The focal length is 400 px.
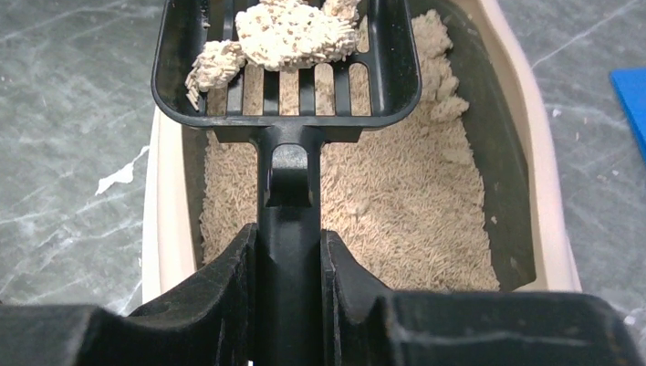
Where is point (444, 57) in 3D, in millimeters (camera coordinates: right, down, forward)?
(110, -115, 365)

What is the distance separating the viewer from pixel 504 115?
298mm

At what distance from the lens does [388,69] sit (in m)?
0.173

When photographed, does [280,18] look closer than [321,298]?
No

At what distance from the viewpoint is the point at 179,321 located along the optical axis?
0.064 m

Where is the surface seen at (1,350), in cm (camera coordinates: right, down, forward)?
(-2.7, 1.4, 3.1)

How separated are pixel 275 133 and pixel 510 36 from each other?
0.722 ft

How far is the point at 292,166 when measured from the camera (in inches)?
4.66

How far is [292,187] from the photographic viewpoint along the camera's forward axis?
12.3 cm

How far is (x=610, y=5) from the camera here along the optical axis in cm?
45.1

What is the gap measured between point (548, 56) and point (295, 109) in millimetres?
368

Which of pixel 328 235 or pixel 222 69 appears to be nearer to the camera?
pixel 328 235

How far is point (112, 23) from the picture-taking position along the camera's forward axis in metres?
0.384

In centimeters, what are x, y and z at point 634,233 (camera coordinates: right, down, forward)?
(27.8, 4.5, 35.8)

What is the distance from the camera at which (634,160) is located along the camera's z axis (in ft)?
1.261

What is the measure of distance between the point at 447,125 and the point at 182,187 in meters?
0.237

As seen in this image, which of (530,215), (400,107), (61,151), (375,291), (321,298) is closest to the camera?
(375,291)

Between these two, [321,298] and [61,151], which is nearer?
[321,298]

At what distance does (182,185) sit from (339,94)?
117 millimetres

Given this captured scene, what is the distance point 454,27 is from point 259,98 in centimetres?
24.8

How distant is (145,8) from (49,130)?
15.3 centimetres

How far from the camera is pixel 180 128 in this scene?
0.234m

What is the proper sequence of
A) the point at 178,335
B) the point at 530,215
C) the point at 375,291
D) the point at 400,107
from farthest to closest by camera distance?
the point at 530,215
the point at 400,107
the point at 375,291
the point at 178,335
